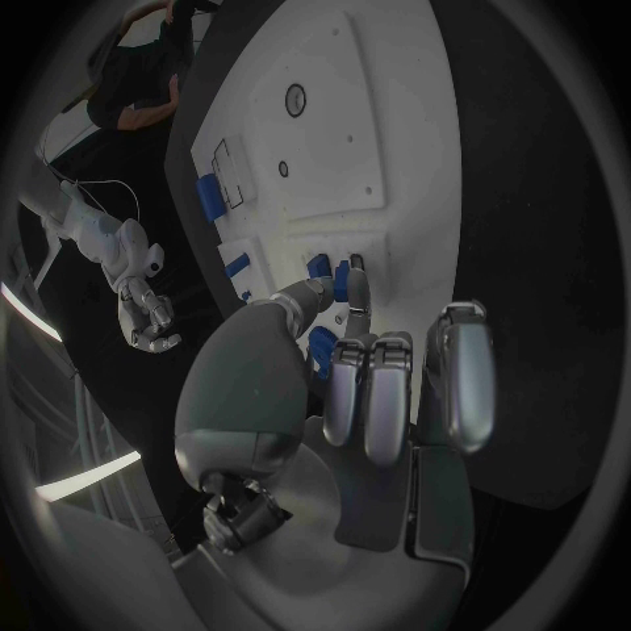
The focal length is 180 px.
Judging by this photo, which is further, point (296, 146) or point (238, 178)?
point (238, 178)

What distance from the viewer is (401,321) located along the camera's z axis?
0.504 ft

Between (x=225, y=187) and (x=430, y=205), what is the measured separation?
0.238 meters

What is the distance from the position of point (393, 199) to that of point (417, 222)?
20mm

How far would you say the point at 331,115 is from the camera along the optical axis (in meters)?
0.092

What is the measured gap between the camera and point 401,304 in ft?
0.476

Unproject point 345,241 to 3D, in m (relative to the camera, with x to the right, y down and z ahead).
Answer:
(0.022, -0.049, 0.141)

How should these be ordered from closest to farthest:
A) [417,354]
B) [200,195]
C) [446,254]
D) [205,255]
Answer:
[446,254] → [417,354] → [200,195] → [205,255]

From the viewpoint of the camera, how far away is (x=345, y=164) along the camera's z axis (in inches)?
4.20

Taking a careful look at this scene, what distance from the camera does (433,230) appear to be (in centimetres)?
9.9

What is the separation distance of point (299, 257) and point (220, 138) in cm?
18.4

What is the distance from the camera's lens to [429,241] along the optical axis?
0.342 ft

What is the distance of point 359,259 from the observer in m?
0.140

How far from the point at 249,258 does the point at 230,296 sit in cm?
28.3

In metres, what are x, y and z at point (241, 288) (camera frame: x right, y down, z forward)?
(-0.155, -0.046, 0.342)

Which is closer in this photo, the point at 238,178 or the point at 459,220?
the point at 459,220

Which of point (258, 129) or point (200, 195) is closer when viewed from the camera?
point (258, 129)

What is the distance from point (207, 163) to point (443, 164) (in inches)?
12.96

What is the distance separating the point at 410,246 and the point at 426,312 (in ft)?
0.152

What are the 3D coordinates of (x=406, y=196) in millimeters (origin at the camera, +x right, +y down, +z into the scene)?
(58, -63, 100)

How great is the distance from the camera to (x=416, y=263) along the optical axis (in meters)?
0.118

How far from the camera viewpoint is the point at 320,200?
0.445 ft

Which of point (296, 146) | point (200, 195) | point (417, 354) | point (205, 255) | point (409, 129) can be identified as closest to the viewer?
point (409, 129)
